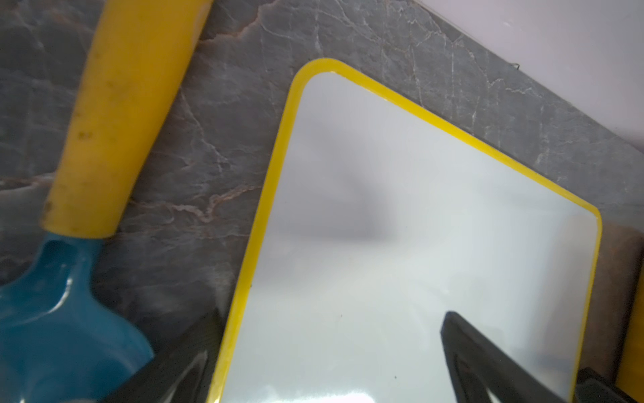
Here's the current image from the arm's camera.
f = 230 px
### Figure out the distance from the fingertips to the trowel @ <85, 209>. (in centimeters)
The gap is 9.2 cm.

